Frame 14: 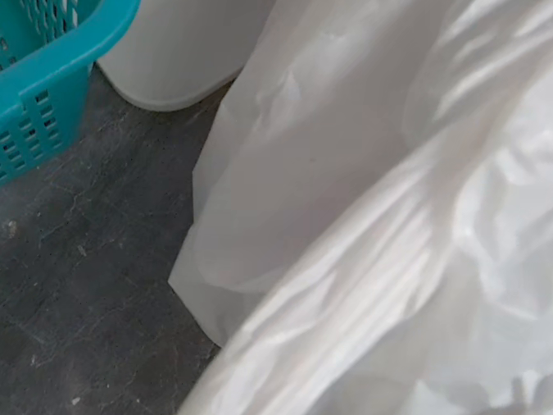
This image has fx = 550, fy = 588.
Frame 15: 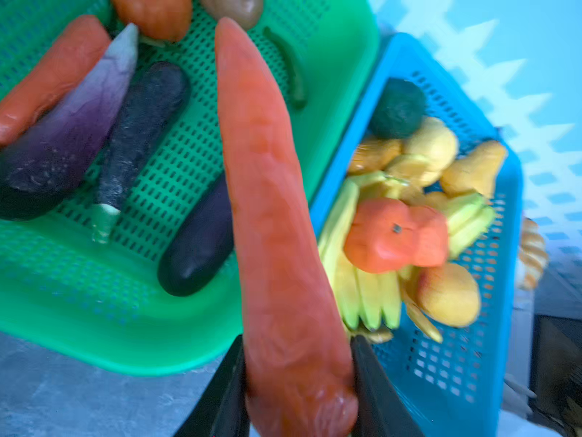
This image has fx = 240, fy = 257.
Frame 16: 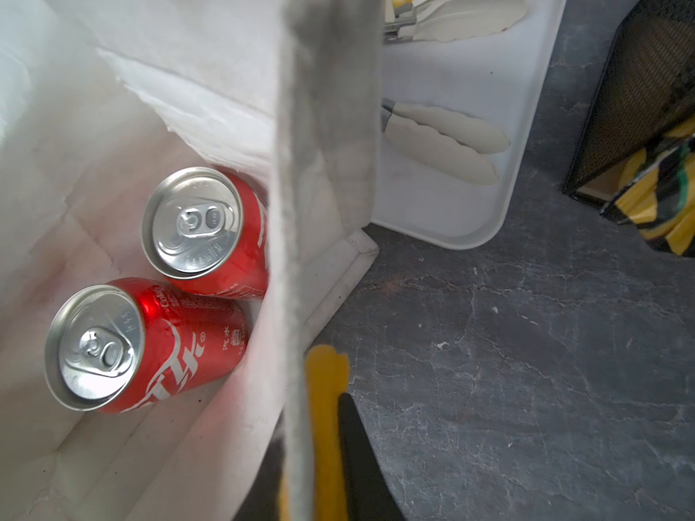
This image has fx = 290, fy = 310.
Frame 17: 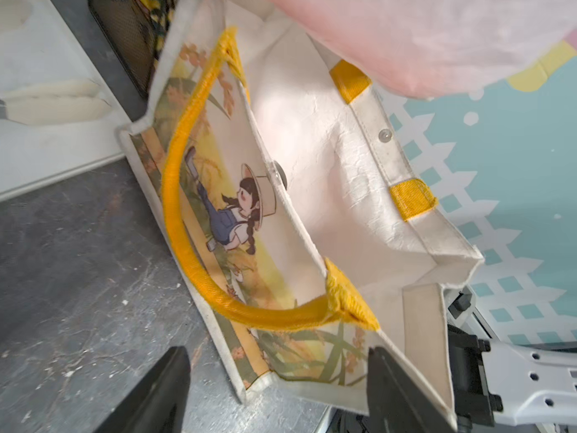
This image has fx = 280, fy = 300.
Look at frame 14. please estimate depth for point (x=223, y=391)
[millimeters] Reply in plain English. About 81 mm.
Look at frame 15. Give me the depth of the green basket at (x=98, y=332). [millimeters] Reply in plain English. It's about 141 mm away.
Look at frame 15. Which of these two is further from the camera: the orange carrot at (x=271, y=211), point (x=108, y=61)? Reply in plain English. Point (x=108, y=61) is deeper.
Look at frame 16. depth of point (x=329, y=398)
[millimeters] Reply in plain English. It's about 85 mm away.
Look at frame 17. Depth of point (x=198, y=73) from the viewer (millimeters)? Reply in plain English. Its depth is about 228 mm.
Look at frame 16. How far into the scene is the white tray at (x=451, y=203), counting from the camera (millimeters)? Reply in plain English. The camera is 245 mm from the white tray at (x=451, y=203).
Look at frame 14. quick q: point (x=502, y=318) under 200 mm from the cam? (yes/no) Yes
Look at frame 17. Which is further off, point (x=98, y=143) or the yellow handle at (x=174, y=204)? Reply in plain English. Point (x=98, y=143).
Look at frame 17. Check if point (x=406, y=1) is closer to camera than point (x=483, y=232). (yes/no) Yes
